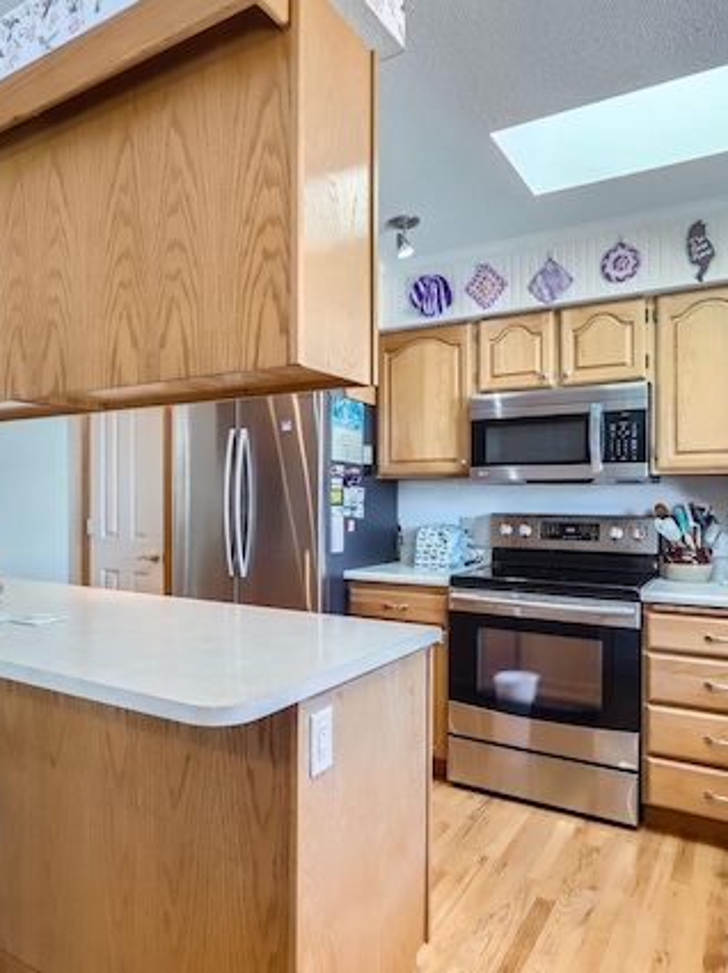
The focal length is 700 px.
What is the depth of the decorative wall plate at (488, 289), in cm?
318.8
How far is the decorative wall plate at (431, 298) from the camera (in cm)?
333.0
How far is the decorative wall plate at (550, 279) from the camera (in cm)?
301.8
